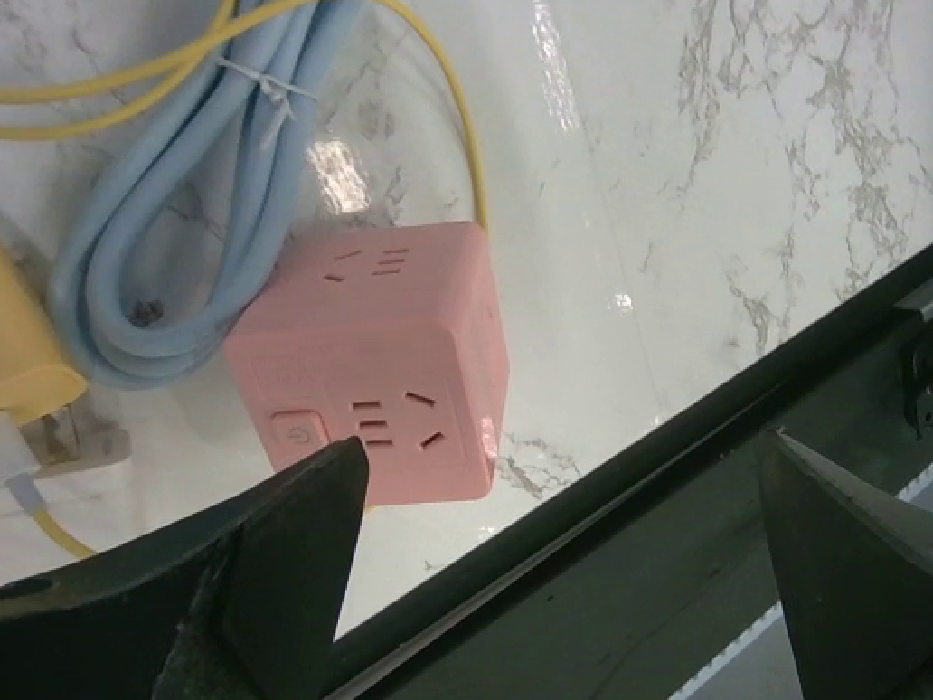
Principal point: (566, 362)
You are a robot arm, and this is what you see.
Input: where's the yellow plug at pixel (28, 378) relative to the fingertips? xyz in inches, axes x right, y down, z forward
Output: (-4.9, -0.6, 0.6)
